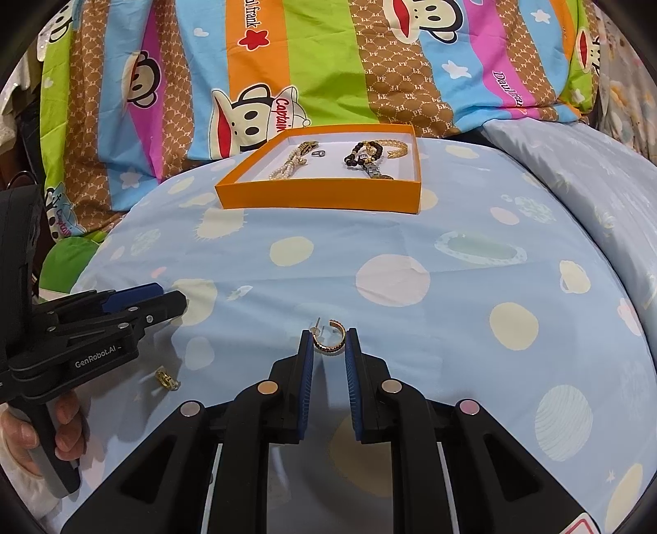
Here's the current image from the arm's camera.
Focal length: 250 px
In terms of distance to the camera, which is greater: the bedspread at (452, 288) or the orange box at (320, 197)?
the orange box
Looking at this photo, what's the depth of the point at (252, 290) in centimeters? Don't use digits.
seventeen centimetres
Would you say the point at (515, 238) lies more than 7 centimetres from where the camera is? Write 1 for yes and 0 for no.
1
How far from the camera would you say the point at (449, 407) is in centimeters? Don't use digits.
seven centimetres
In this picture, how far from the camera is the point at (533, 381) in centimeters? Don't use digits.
ten centimetres
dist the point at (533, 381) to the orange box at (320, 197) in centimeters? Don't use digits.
twenty-one centimetres
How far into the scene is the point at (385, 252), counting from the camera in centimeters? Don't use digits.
eighteen centimetres
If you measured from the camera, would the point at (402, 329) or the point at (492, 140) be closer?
the point at (402, 329)
